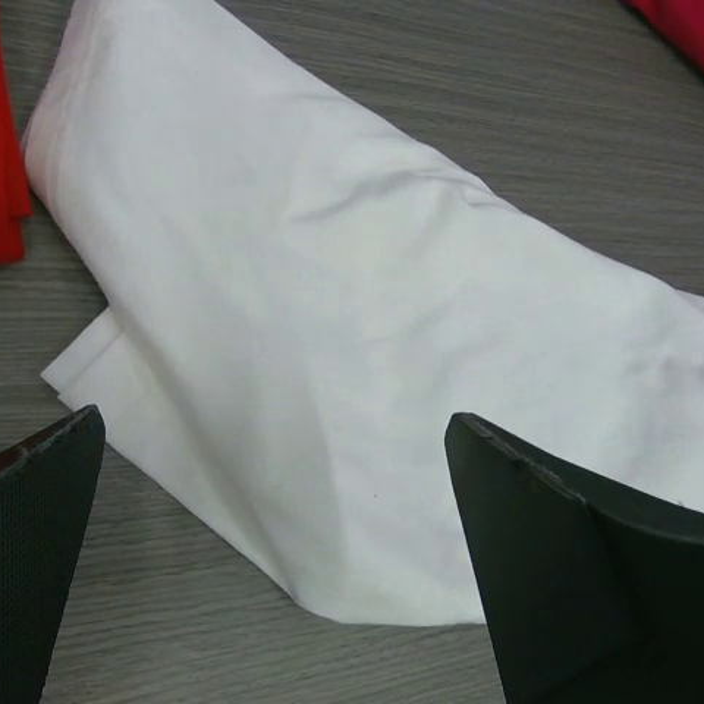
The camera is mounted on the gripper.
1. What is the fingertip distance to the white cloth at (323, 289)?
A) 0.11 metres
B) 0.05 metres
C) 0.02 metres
A
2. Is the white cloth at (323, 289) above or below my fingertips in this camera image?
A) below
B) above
B
